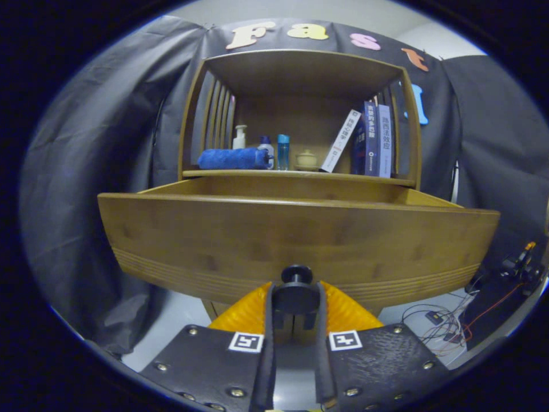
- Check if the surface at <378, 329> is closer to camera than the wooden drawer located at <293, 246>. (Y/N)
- Y
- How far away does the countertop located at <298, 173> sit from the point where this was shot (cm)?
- Approximately 36.2 centimeters
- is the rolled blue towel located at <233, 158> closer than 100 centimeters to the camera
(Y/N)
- Y
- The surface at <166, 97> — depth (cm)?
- Approximately 62.8 centimeters
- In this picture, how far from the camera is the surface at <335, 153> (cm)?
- Approximately 51.0 centimeters
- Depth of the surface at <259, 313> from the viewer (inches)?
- Approximately 3.6 inches
